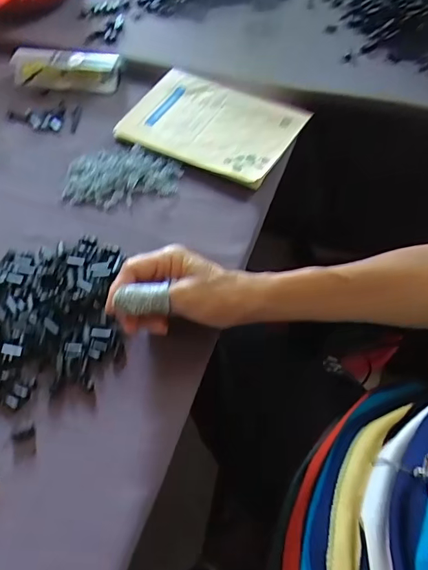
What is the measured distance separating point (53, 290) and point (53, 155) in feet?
0.767

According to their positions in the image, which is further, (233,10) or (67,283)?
(233,10)

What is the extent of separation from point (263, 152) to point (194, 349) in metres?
0.263

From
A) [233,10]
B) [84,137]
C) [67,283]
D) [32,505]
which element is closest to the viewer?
[32,505]

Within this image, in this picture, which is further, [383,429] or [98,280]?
[98,280]

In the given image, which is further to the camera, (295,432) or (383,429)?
(295,432)

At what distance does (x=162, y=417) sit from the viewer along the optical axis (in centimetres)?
38.5

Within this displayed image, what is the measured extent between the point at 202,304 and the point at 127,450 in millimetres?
132

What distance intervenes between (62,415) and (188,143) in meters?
0.351

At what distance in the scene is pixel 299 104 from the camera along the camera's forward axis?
0.590 meters

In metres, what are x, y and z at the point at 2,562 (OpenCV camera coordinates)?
(-0.150, 0.197, 0.324)

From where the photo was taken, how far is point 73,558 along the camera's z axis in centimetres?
32.4

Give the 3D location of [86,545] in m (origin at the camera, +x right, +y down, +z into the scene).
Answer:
(-0.091, 0.187, 0.328)

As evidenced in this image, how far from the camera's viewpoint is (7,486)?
35.4 centimetres

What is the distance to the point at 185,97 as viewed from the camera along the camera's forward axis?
61.0 centimetres

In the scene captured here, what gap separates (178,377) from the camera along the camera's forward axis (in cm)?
40.4

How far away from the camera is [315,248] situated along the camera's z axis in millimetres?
898

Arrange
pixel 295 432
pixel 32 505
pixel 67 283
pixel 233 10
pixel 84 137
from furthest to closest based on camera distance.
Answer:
pixel 233 10 > pixel 84 137 > pixel 295 432 > pixel 67 283 > pixel 32 505

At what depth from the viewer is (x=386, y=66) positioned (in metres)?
0.632

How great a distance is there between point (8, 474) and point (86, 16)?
2.431ft

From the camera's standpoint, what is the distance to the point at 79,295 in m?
0.443

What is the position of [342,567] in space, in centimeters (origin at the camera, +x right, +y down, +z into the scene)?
(8.2, 18.0, 29.1)

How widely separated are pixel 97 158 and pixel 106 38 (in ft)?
0.905
